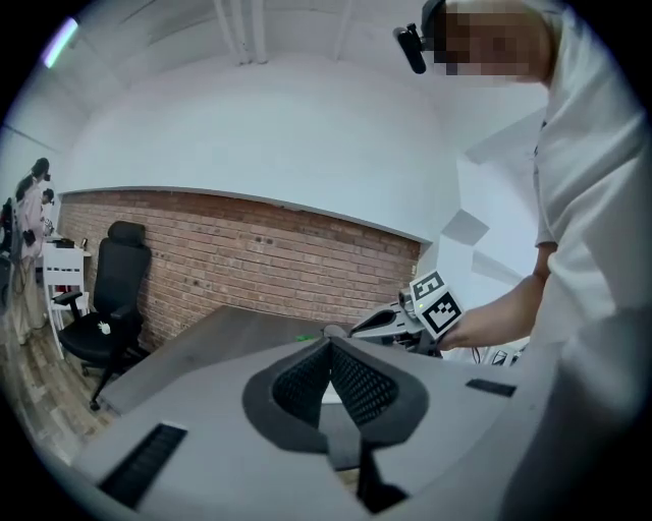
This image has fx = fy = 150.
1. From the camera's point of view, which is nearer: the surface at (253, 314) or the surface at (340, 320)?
The surface at (253, 314)
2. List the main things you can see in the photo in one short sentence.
A person in a white shirt, a device with black-and-white square markers, gripper jaws, a black office chair, a white chair and a brick wall are in view.
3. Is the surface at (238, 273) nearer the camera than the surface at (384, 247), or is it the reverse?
The surface at (238, 273)
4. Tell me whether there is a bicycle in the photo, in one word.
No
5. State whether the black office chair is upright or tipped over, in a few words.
It is upright.
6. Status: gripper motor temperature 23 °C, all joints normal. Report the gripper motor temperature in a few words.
23 °C
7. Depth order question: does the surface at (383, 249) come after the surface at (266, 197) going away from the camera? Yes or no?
Yes
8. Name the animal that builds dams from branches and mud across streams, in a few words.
The beaver
